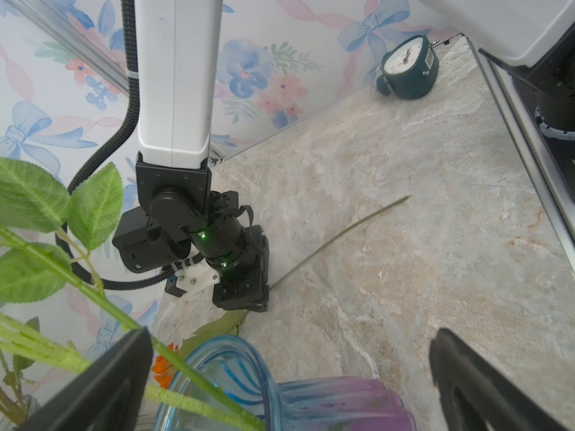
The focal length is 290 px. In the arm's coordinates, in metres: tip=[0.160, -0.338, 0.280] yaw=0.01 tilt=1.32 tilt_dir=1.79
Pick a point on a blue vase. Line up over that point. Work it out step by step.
Blue vase: pixel (335, 403)
Going straight down, the gripper lands at: (487, 426)
Gap right in the image ≈ -0.072 m
Gap up in the image ≈ 0.008 m
Image right, in the arm's axes = (cos(yaw), sin(yaw)) = (cos(0.01), sin(0.01)) = (1.000, 0.010)
Image up, in the arm's axes = (-sin(yaw), cos(yaw)) = (-0.010, 1.000)
Move = gap right · image right + gap up · image up = -0.072 · (1.000, 0.010) + 0.008 · (-0.010, 1.000) = (-0.072, 0.007) m
New position = tip + move = (0.160, -0.338) + (-0.072, 0.007) = (0.088, -0.331) m
Distance to move = √((-0.072)² + 0.007²) = 0.072 m
Lined up before the move (within 0.02 m)? 0.072 ≥ 0.02, so no
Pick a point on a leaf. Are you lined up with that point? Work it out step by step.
Leaf: pixel (23, 195)
Going straight down, the gripper lands at: (487, 426)
Gap right in the image ≈ -0.145 m
Gap up in the image ≈ 0.085 m
Image right, in the arm's axes = (cos(yaw), sin(yaw)) = (cos(0.01), sin(0.01)) = (1.000, 0.010)
Image up, in the arm's axes = (-sin(yaw), cos(yaw)) = (-0.010, 1.000)
Move = gap right · image right + gap up · image up = -0.145 · (1.000, 0.010) + 0.085 · (-0.010, 1.000) = (-0.146, 0.084) m
New position = tip + move = (0.160, -0.338) + (-0.146, 0.084) = (0.014, -0.254) m
Distance to move = √((-0.146)² + 0.084²) = 0.168 m
Lined up (within 0.02 m)? 0.168 ≥ 0.02, so no
